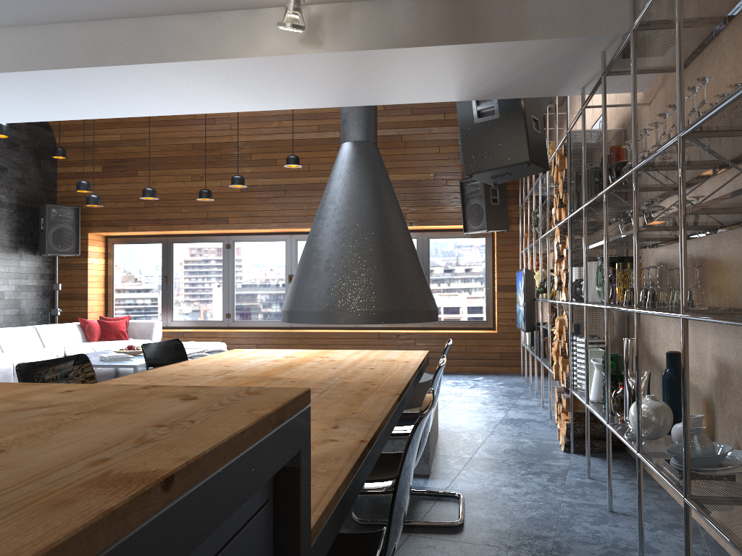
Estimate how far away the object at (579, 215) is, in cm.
451.3
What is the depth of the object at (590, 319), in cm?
430.9
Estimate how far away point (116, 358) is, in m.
6.16
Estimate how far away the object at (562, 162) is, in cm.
442.6
